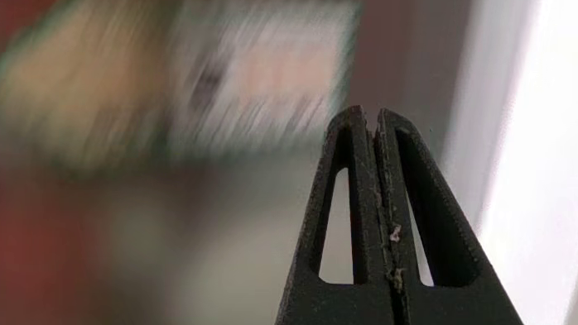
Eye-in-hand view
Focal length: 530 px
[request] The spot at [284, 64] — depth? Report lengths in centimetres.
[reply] around 40.9 centimetres
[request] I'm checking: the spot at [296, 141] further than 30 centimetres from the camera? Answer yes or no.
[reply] yes
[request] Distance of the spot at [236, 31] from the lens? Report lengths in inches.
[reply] around 15.2 inches
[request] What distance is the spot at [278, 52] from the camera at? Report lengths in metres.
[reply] around 0.404 metres
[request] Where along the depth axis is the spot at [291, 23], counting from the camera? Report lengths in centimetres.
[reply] around 40.0 centimetres
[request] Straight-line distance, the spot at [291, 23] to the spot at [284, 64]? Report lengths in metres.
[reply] around 0.032 metres
